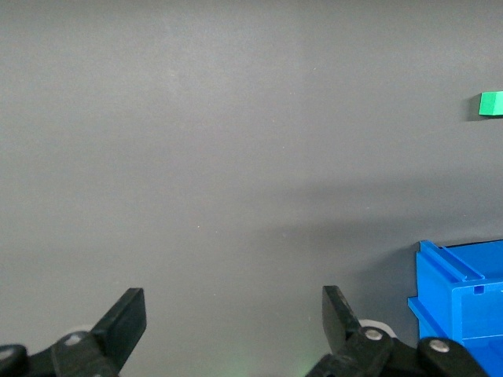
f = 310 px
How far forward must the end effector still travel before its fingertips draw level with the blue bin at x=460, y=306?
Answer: 0.261 meters
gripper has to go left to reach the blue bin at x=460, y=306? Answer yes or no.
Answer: no
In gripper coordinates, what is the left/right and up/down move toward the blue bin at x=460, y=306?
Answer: 0.307 meters to the right; 0.127 meters down
